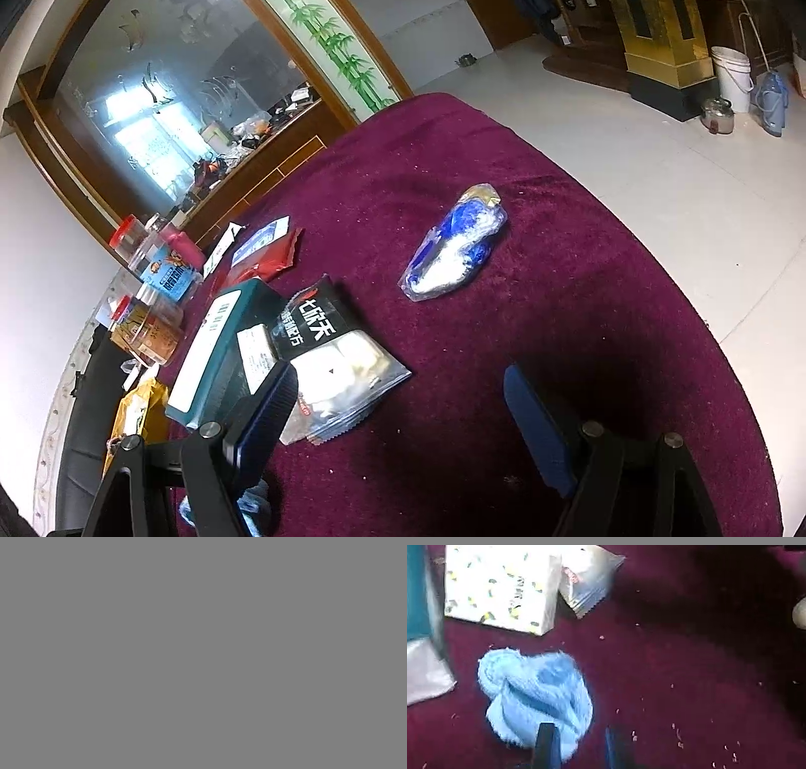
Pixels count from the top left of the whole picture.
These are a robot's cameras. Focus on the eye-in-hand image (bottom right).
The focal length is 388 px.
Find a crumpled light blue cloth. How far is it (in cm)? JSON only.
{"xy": [536, 695], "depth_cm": 14.3}
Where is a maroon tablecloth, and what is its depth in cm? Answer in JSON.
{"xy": [686, 654], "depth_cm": 23.3}
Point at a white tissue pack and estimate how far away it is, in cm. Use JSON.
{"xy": [501, 591], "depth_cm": 23.2}
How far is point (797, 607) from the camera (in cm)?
17.5
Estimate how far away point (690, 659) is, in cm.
22.9
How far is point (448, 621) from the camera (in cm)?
25.7
